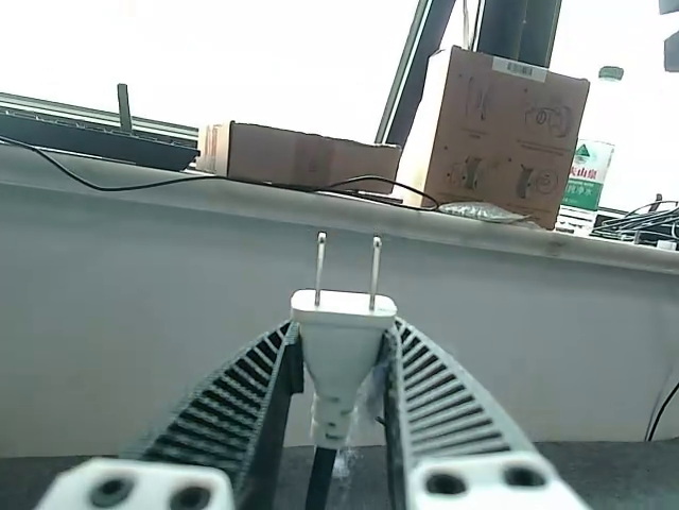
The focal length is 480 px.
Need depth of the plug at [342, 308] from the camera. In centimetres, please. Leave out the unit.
13.0
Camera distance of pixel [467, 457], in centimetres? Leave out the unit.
7.9
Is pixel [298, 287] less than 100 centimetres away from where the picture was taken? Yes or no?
yes
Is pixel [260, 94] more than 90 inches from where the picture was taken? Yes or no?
no
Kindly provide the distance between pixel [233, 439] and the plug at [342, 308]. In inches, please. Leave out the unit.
1.9
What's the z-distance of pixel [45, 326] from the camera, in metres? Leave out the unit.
0.402
